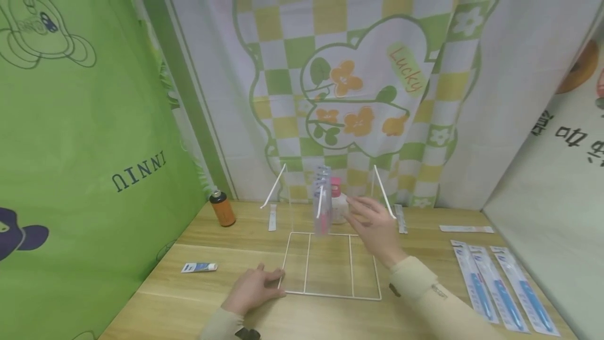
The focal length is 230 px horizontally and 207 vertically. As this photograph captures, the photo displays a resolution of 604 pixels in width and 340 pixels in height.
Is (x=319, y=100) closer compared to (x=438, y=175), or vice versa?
(x=319, y=100)

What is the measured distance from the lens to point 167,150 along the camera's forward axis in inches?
27.65

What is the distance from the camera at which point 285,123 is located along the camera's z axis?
0.67 metres

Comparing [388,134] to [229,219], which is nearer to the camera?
[388,134]

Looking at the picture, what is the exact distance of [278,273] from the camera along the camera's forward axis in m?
0.61

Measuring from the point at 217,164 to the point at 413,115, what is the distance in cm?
66.4

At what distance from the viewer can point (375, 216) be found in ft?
1.54

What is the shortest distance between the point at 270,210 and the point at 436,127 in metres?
0.61

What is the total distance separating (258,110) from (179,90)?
0.848ft

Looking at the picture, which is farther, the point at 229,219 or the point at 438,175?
the point at 229,219

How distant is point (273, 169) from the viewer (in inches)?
30.43

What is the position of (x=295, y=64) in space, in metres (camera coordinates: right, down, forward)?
(-0.006, -0.289, 0.563)

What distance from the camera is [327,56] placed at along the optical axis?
1.776 ft

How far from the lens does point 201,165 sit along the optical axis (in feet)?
2.88

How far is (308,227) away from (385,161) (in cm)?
33.8

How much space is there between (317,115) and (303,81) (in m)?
0.11

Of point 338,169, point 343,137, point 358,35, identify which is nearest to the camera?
point 358,35

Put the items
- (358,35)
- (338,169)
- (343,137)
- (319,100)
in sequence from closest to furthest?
(358,35) < (319,100) < (343,137) < (338,169)

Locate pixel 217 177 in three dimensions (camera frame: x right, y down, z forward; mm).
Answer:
(-315, 34, 889)

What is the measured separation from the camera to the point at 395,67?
1.772 ft

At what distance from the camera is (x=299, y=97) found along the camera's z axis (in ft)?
2.02

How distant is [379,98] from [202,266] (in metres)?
0.71

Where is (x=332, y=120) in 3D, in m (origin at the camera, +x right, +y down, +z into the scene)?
(0.095, -0.151, 0.634)
